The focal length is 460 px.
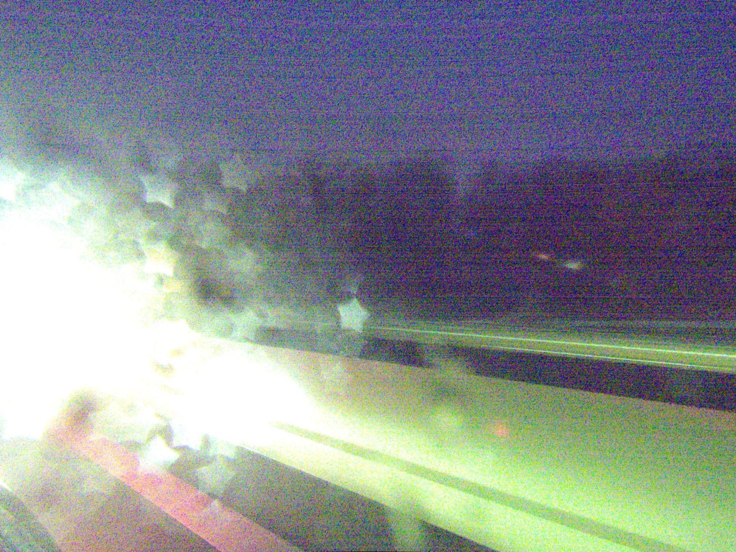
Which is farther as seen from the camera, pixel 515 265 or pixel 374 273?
pixel 374 273

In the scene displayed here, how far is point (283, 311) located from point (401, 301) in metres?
15.1

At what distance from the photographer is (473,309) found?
121 ft

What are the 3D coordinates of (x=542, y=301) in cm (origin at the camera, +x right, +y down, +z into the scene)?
(1318, 192, 3456)

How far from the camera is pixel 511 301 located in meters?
35.8

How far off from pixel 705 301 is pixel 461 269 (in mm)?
17864

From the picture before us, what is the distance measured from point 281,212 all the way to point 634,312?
181 ft

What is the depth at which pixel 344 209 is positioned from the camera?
202 ft

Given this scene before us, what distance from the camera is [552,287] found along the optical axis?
3525cm

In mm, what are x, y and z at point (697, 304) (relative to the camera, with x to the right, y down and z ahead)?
(19266, 1611, 26684)

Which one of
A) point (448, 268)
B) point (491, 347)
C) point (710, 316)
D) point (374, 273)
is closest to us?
point (491, 347)

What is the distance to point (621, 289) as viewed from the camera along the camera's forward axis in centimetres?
3281

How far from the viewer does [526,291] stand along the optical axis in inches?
1390

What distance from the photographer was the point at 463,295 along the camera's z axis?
38922mm

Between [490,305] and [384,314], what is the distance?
9.77 metres

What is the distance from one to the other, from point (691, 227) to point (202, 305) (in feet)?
172

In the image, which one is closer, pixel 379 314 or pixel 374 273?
pixel 379 314

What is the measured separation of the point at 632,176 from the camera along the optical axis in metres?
35.9

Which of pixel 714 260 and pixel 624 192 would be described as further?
pixel 624 192

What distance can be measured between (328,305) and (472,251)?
16.2 meters

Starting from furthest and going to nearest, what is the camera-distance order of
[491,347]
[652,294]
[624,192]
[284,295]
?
[284,295], [624,192], [652,294], [491,347]

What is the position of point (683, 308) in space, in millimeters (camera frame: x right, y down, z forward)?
(18605, 1899, 26879)

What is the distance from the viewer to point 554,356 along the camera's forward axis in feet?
43.9
